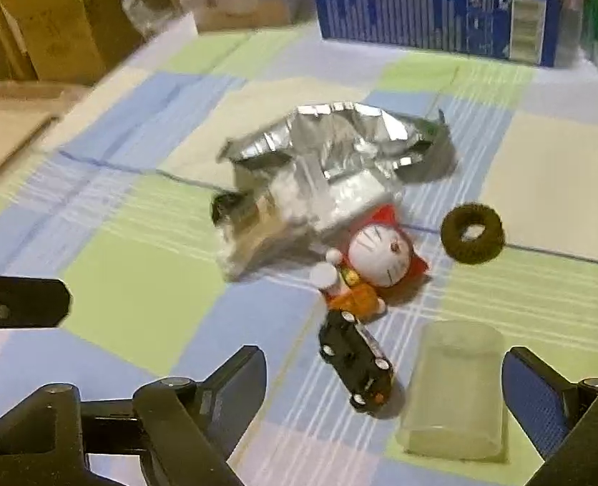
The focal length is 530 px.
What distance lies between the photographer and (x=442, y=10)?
1.709 feet

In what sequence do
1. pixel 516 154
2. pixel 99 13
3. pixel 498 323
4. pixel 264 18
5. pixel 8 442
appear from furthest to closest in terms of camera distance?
pixel 99 13, pixel 264 18, pixel 516 154, pixel 498 323, pixel 8 442

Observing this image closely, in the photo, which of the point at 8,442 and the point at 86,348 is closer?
the point at 8,442

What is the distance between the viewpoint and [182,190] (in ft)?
1.52

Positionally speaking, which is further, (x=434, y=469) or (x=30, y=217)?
(x=30, y=217)

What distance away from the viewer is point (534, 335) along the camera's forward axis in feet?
1.01

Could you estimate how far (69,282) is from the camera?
0.41 metres

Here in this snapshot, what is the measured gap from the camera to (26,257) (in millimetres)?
440

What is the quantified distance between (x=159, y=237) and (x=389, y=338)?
8.13 inches

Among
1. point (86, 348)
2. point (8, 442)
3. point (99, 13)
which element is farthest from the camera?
point (99, 13)

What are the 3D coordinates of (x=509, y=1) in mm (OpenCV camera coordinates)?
(208, -248, 476)

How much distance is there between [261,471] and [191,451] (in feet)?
0.74

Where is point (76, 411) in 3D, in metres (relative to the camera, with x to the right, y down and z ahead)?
(-0.038, 0.028, 0.082)

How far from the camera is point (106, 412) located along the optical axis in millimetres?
89

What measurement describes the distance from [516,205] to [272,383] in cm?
22.5

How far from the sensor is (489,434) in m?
0.26

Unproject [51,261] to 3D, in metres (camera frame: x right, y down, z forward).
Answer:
(-0.217, 0.017, 0.431)

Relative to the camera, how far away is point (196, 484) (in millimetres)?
67

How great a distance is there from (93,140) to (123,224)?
160 mm

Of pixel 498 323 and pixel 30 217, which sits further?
pixel 30 217

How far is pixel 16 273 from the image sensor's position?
16.87 inches

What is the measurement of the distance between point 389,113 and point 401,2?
199 millimetres

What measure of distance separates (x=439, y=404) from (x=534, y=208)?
18.4 cm
